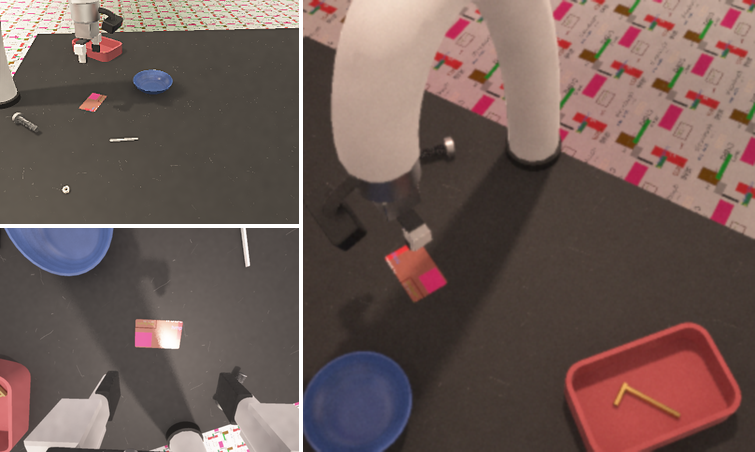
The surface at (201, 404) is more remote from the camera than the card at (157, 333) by 6 cm.
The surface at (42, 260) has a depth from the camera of 18 cm.
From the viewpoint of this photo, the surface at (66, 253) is 19 cm away.
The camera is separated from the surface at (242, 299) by 23 cm.
